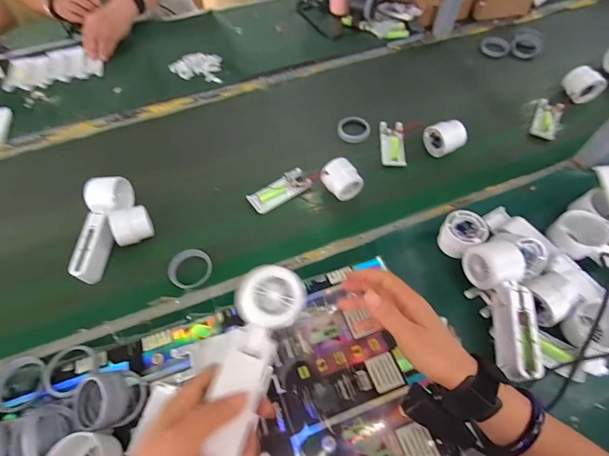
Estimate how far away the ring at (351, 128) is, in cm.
65.6
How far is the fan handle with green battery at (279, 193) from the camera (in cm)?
57.4
